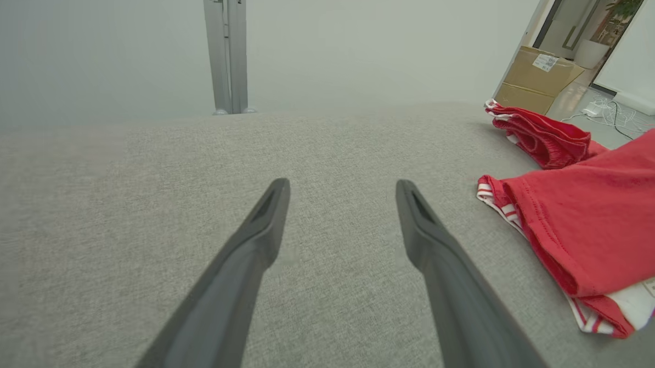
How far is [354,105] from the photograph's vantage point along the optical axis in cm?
79.0

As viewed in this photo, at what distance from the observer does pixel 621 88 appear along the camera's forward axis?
262.4 centimetres

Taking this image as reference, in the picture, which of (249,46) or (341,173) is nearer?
(341,173)

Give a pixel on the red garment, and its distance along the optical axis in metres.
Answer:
[603, 220], 0.217 metres

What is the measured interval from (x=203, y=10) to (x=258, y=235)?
59.2 cm

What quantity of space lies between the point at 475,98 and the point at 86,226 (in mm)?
1174

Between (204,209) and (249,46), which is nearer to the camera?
(204,209)

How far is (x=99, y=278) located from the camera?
16.0 cm

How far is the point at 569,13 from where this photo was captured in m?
3.477

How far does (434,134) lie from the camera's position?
38.3cm

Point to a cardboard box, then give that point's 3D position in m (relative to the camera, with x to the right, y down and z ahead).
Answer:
(537, 78), at (0.919, -0.461, 1.092)

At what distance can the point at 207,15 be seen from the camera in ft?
1.662

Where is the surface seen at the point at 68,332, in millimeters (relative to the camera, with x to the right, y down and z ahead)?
(-136, 78, 137)

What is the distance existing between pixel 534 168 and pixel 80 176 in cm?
51.5

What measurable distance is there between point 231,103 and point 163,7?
0.739ft

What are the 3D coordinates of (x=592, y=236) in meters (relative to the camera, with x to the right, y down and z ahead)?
(0.227, 0.046, 0.214)

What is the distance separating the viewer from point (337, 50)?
662mm

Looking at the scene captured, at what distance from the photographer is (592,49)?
348.0cm

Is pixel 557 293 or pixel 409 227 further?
pixel 557 293
